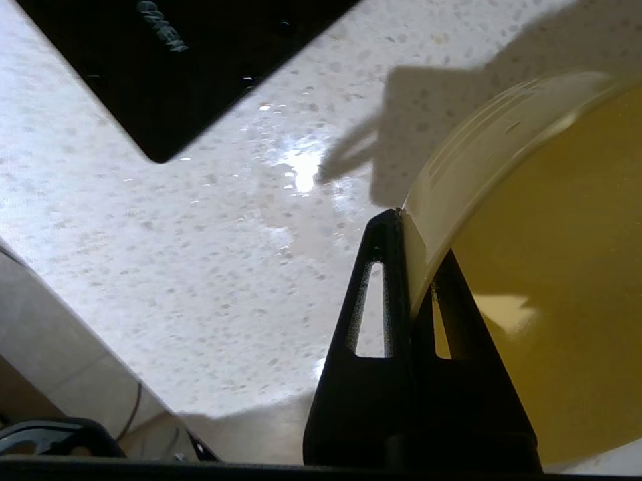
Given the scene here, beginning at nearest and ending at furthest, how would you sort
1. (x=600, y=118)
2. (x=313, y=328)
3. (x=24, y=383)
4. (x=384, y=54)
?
1. (x=600, y=118)
2. (x=384, y=54)
3. (x=313, y=328)
4. (x=24, y=383)

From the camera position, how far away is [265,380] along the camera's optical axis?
0.247 meters

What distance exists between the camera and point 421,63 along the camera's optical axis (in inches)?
6.82

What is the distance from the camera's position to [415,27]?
169 millimetres

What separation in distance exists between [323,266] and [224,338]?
7.2 cm

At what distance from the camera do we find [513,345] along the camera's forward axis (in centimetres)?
15.4

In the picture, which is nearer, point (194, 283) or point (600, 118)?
point (600, 118)

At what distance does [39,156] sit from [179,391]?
5.68 inches

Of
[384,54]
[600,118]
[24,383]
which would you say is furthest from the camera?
[24,383]

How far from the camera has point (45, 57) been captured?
0.664 feet

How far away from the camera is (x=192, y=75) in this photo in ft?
0.617

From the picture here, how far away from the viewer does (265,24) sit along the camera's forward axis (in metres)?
0.176

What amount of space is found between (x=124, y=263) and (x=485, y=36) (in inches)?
7.87

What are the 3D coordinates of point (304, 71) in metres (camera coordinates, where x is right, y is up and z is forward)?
(-0.006, 0.069, 0.183)

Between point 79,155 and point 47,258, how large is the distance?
0.208ft

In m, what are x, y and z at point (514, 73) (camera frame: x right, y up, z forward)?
(0.077, 0.066, 0.168)

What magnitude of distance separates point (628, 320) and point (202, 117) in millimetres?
183

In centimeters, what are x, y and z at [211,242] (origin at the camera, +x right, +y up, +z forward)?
(-5.3, -0.1, 22.1)

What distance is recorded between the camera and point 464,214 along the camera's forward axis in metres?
0.084

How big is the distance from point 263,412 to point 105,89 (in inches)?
7.30

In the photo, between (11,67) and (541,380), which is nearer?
(541,380)

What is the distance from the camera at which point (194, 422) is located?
10.57 inches

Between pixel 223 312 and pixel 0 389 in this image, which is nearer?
pixel 223 312
